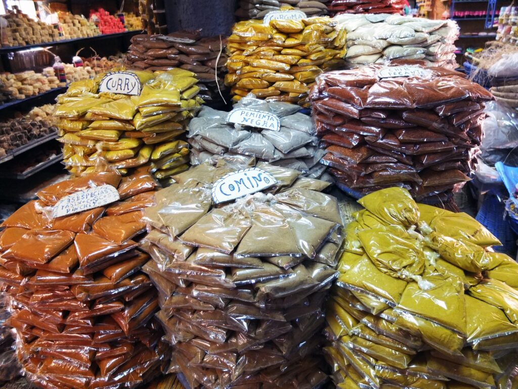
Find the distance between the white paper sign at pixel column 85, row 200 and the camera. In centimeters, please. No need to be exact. 115 centimeters
